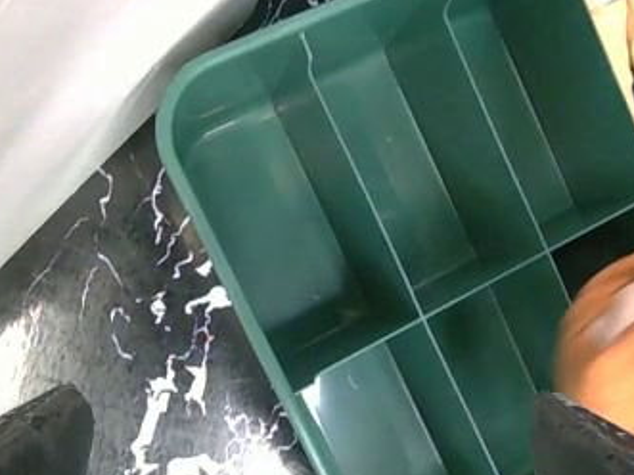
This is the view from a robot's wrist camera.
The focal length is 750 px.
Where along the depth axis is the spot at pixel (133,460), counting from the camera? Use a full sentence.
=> The camera is separated from the spot at pixel (133,460) by 323 mm.
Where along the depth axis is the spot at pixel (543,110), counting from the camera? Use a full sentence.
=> The camera is separated from the spot at pixel (543,110) by 366 mm.
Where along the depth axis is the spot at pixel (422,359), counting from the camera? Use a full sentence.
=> The camera is separated from the spot at pixel (422,359) by 322 mm.
